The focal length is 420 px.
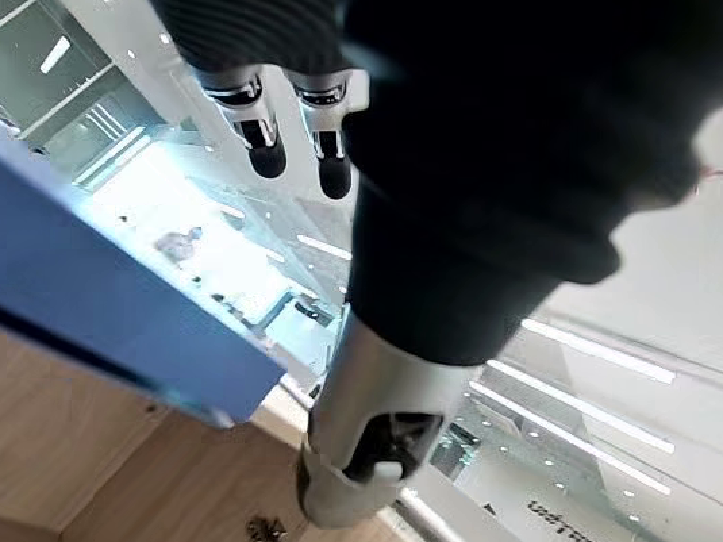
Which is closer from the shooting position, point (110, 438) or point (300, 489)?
point (300, 489)

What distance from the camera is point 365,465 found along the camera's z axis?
9.5 cm

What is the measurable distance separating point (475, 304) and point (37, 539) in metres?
0.760

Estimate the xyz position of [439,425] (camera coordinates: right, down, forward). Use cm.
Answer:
(1.8, 3.6, 9.8)

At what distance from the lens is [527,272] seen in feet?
0.232

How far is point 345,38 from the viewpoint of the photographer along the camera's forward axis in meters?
0.063

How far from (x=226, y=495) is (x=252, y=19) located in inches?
21.88

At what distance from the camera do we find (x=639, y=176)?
62 millimetres

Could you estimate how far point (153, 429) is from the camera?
2.145ft

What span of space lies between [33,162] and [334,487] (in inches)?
5.13

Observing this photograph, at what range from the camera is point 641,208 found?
0.233 ft

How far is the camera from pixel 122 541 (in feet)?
1.740

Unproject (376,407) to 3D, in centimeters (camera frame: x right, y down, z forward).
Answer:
(0.3, 2.9, 8.7)

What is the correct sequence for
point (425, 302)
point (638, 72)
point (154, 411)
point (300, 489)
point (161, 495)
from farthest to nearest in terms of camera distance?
point (154, 411), point (161, 495), point (300, 489), point (425, 302), point (638, 72)

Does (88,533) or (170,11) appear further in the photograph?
(88,533)

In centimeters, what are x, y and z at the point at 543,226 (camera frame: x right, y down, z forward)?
(2.7, -0.7, 6.4)

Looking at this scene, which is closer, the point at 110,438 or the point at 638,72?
the point at 638,72

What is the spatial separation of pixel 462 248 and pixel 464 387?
0.042 m

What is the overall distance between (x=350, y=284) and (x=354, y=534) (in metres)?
0.423

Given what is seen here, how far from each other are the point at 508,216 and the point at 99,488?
2.494 feet

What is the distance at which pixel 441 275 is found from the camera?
0.072m

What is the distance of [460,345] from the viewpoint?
3.26 inches

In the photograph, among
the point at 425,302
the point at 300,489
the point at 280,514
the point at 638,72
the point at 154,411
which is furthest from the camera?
the point at 154,411
